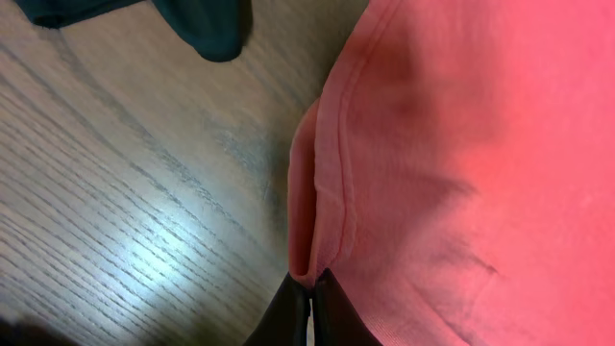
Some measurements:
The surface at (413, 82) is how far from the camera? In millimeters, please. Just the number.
173
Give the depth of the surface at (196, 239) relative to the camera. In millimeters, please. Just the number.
195
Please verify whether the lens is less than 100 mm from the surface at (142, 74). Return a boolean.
False
